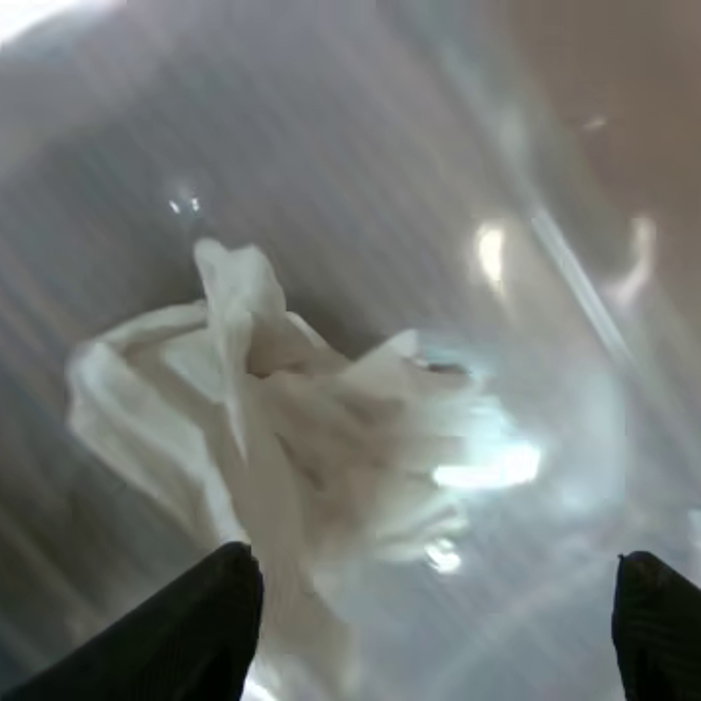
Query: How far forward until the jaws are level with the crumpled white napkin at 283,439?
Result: 6.7cm ahead.
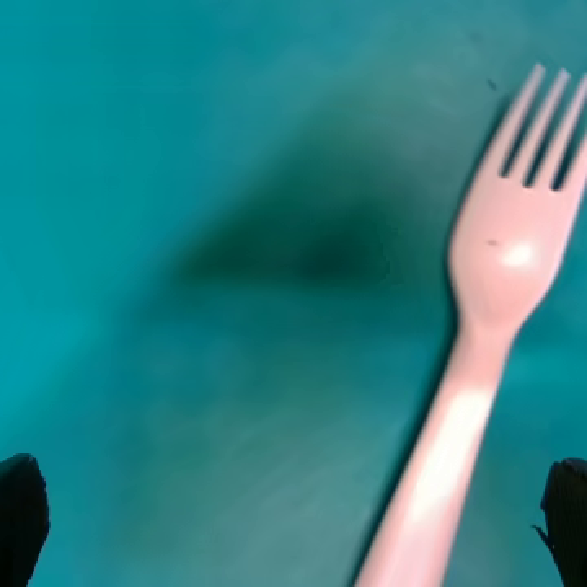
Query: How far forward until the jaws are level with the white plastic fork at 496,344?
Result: 4.4cm ahead.
